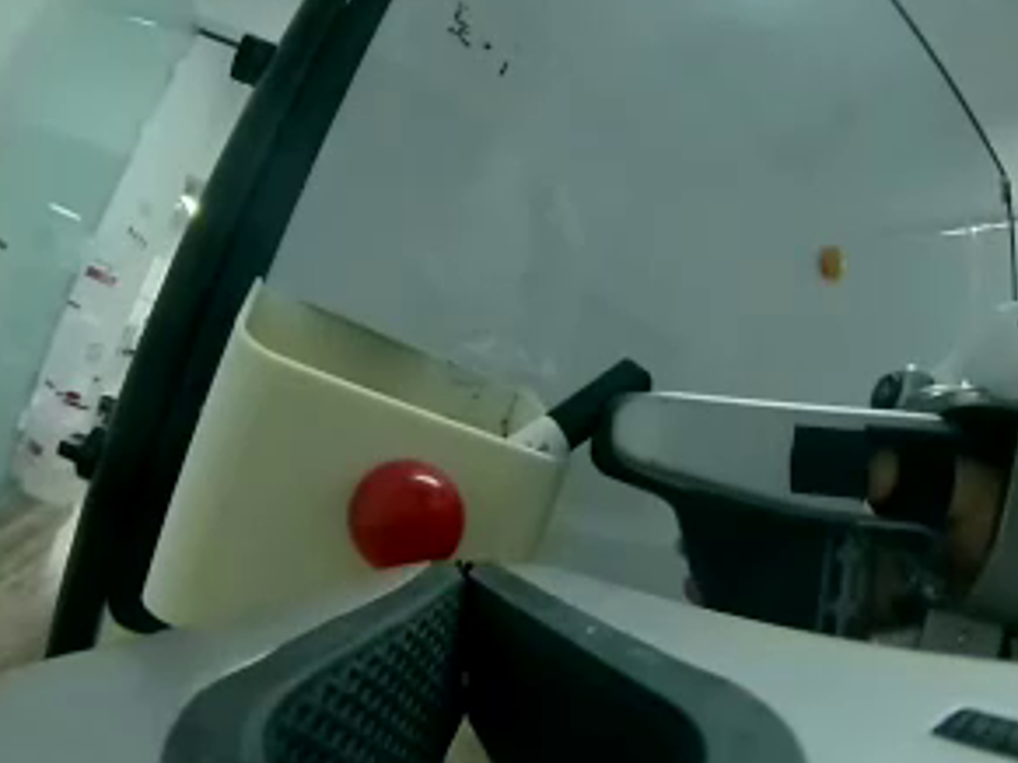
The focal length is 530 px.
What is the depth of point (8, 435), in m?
1.753
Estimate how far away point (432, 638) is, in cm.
9.1
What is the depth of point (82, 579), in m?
0.180
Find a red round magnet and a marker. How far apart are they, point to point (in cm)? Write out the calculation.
Red round magnet: at (404, 519), depth ≈ 13.3 cm
Marker: at (599, 397), depth ≈ 18.3 cm
Difference in the image plane ≈ 6.9 cm
Depth difference = 18.3 - 13.3 = 5.0 cm
Total distance = sqrt(difference in the image plane^2 + depth difference^2) = sqrt(6.9^2 + 5.0^2) = 8.5 cm
